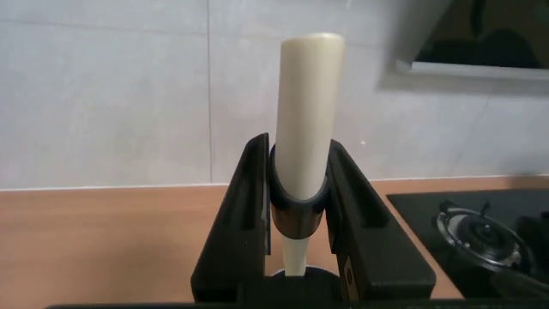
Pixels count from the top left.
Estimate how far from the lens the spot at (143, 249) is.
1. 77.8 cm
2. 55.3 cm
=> 2.
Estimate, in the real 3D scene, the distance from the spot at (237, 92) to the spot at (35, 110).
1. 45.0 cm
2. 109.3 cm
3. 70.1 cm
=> 1.
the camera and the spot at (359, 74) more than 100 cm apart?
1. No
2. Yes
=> 1.
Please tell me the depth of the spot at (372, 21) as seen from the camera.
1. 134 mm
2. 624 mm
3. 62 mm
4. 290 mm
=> 2.
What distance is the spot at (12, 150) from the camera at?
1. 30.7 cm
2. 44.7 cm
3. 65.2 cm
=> 3.
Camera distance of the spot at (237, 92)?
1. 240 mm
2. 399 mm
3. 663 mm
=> 3.
